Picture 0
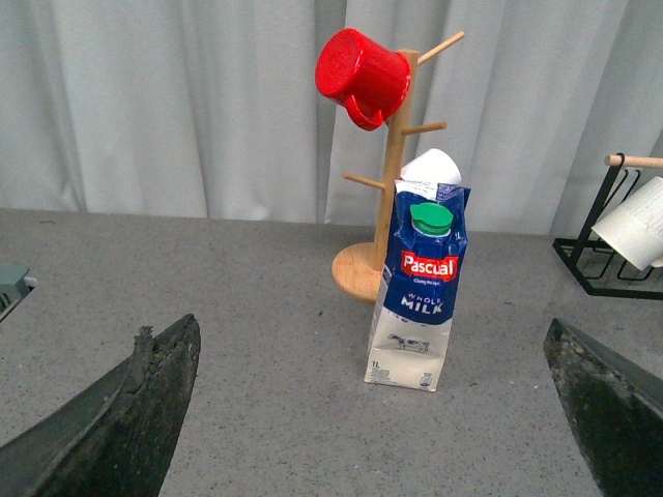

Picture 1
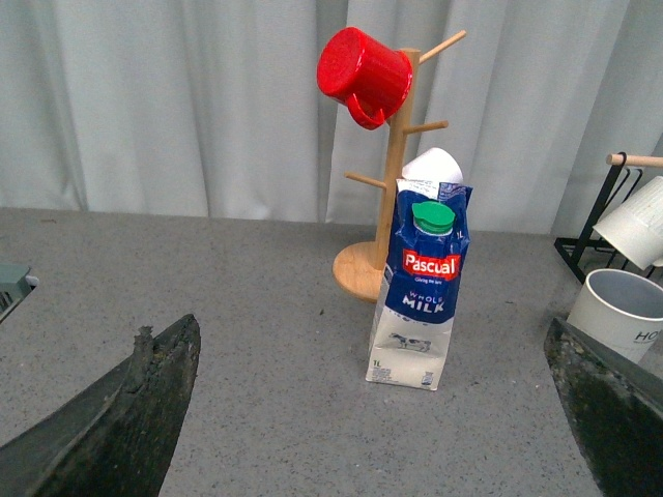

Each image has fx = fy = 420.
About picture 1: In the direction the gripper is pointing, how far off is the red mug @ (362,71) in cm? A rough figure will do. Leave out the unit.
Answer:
33
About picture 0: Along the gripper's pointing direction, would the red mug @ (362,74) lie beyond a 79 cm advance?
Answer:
No.
